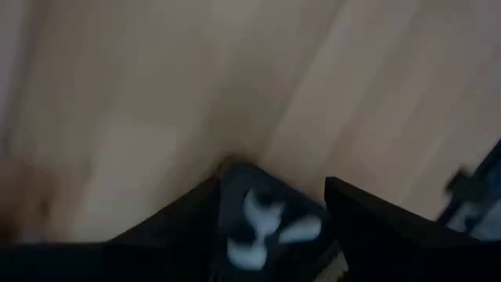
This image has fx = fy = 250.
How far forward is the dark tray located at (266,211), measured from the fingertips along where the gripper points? ~44 mm
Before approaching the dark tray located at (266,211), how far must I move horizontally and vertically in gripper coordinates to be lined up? left by 1 mm, down by 43 mm
